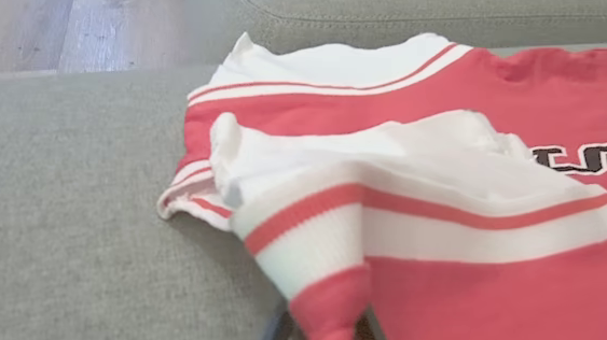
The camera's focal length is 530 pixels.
Which is nearer to us in this shot, the surface at [551, 118] or the surface at [361, 28]?
Answer: the surface at [551, 118]
Work out whether the surface at [125, 41] or the surface at [378, 125] is the more distant one.
Answer: the surface at [125, 41]
How much distance separates the camera from the surface at [54, 48]? Use mm.
Answer: roughly 1157 mm
What depth does the camera see the surface at [76, 202] at? Use mm.
Answer: roughly 198 mm
Give the 3D distance separating the surface at [492, 20] and the surface at [378, 125]. Use mm.
Answer: roughly 354 mm
camera to the surface at [492, 20] distance pls
Use mm.
Answer: roughly 518 mm
